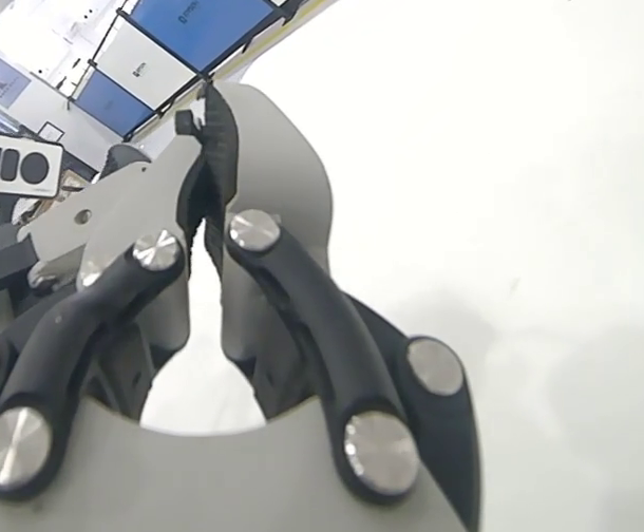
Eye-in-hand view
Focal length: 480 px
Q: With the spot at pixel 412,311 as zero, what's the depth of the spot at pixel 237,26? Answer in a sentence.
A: The camera's distance to the spot at pixel 237,26 is greater than its distance to the spot at pixel 412,311 by 2563 mm.
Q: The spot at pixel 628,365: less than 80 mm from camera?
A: No
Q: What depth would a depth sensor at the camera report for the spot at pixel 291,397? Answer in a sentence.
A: In camera coordinates, the spot at pixel 291,397 has a depth of 89 mm.
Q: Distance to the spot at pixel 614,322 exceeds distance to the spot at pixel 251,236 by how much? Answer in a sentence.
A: The spot at pixel 614,322 is farther from the camera than the spot at pixel 251,236 by 105 mm.
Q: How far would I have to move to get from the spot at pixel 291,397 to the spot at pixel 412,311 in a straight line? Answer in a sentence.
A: The direct distance between the spot at pixel 291,397 and the spot at pixel 412,311 works out to 181 mm.
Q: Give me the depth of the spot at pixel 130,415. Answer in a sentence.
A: Along the camera's viewing axis, the spot at pixel 130,415 is 89 mm out.
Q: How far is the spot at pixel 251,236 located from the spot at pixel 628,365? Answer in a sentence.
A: A string stretched from the spot at pixel 251,236 to the spot at pixel 628,365 would measure 148 mm.
